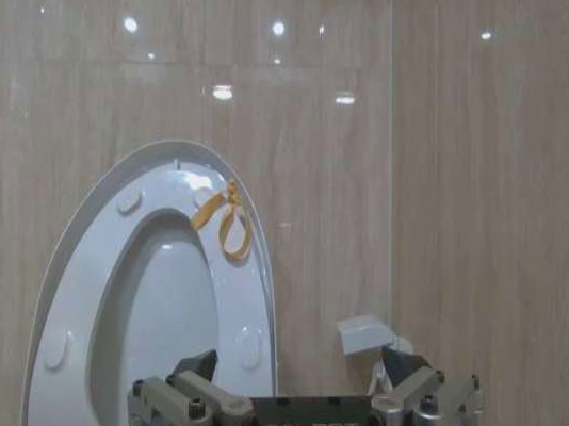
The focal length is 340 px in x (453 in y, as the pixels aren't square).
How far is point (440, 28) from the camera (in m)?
0.610
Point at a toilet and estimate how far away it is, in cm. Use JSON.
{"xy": [143, 292], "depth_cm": 60.5}
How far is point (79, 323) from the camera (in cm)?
53.6
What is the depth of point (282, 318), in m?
0.840
